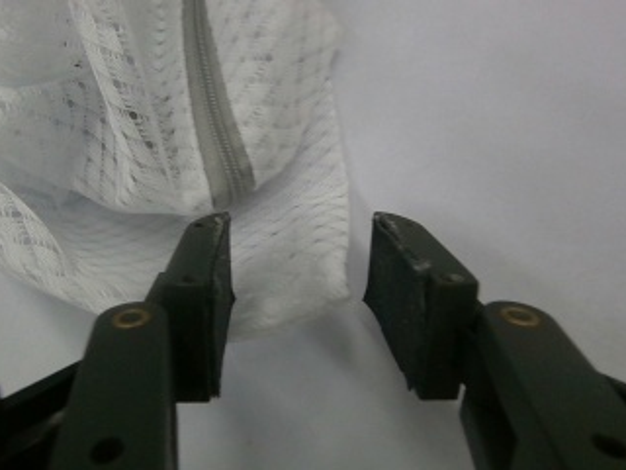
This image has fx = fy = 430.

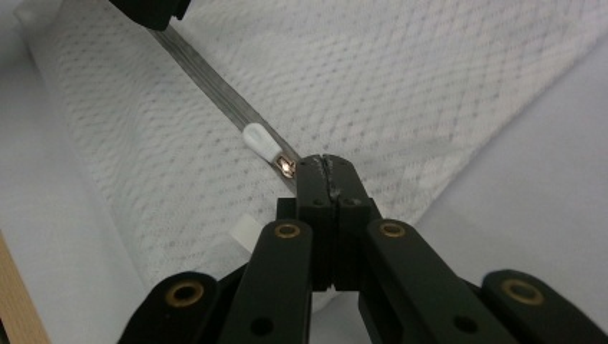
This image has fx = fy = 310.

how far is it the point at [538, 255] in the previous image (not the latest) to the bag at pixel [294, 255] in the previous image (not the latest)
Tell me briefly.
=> Somewhere around 6.5 cm.
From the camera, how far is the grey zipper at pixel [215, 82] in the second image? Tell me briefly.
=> Around 16.6 cm.
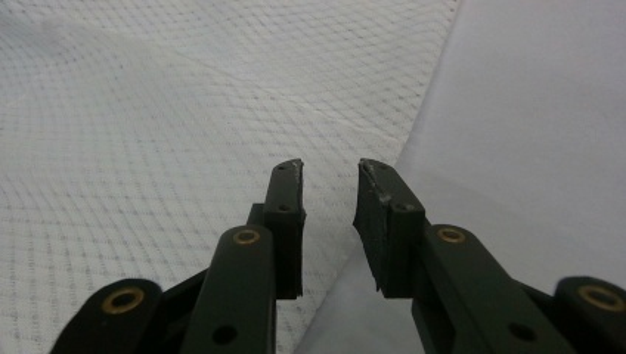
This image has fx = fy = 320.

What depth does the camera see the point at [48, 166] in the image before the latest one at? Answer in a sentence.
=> I'd say 17.3 cm.
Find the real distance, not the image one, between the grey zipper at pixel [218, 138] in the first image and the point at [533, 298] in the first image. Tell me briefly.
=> Looks like 9.8 cm.
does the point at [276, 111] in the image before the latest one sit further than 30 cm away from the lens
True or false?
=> false
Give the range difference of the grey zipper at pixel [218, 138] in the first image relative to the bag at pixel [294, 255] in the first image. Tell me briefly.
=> Roughly 2.0 cm farther from the camera.
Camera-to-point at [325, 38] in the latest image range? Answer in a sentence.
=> I'd estimate 16.7 cm.
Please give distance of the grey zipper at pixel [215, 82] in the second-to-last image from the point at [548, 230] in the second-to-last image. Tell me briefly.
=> Close to 15.9 cm.
